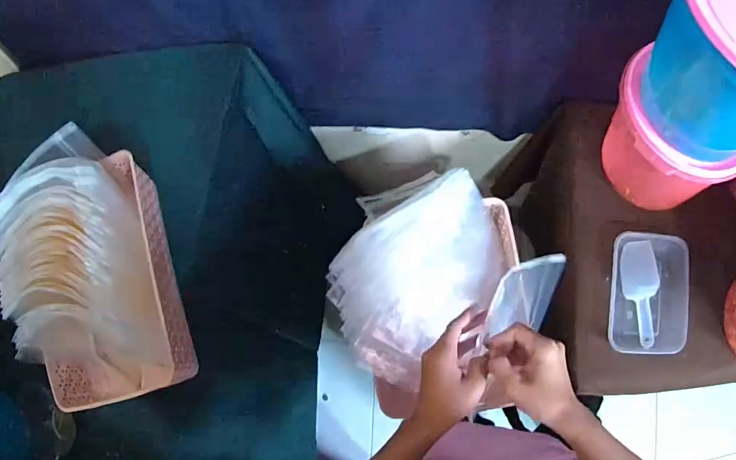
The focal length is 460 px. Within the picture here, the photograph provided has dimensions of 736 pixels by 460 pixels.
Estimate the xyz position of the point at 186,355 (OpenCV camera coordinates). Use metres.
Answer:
(-0.225, 0.160, 0.516)

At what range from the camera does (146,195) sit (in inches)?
22.97

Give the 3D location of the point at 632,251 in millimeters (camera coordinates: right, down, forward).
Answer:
(363, 42, 561)

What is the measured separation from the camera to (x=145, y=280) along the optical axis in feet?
1.575

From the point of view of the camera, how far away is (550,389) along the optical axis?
361mm

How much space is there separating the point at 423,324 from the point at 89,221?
1.555 ft

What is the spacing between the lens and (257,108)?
752mm

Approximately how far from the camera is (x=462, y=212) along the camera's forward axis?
0.667 meters

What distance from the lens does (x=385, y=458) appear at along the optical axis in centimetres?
38.7

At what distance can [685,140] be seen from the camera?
41.7 cm

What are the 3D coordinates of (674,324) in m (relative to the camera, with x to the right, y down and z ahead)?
(0.409, 0.150, 0.517)

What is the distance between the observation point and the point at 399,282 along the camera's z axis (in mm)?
663

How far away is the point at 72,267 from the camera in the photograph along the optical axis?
422 mm
